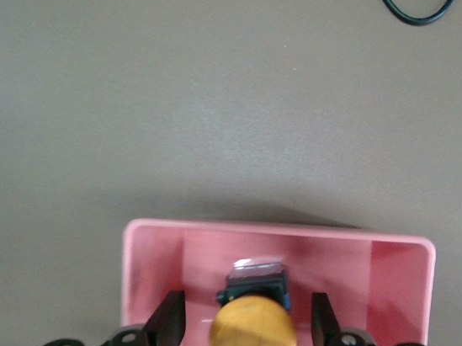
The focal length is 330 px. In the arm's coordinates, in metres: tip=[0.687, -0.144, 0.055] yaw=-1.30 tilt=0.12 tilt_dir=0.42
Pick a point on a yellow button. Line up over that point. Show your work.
Yellow button: at (253, 338)
Where the gripper would land: (249, 308)
Error right in the image ≈ 0.003 m
Error up in the image ≈ -0.004 m
Image right, in the arm's axes = (cos(yaw), sin(yaw)) = (cos(-1.30), sin(-1.30)) = (0.267, -0.964)
Image up, in the arm's axes = (-sin(yaw), cos(yaw)) = (0.964, 0.267)
Move = error right × image right + error up × image up = 0.003 × (0.267, -0.964) + (-0.004) × (0.964, 0.267) = (-0.003, -0.004) m
Goal = tip + move = (0.687, -0.144) + (-0.003, -0.004) = (0.684, -0.148) m
Length of the move = √((-0.003)² + (-0.004)²) = 0.005 m
Already lined up (within 0.02 m)? 0.005 < 0.02, so yes
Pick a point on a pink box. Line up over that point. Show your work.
Pink box: at (376, 276)
Where the gripper would land: (249, 308)
Error right in the image ≈ 0.079 m
Error up in the image ≈ 0.003 m
Image right, in the arm's axes = (cos(yaw), sin(yaw)) = (cos(-1.30), sin(-1.30)) = (0.267, -0.964)
Image up, in the arm's axes = (-sin(yaw), cos(yaw)) = (0.964, 0.267)
Move = error right × image right + error up × image up = 0.079 × (0.267, -0.964) + 0.003 × (0.964, 0.267) = (0.024, -0.075) m
Goal = tip + move = (0.687, -0.144) + (0.024, -0.075) = (0.711, -0.219) m
Length of the move = √(0.024² + (-0.075)²) = 0.079 m
Already lined up (within 0.02 m)? 0.079 ≥ 0.02, so no
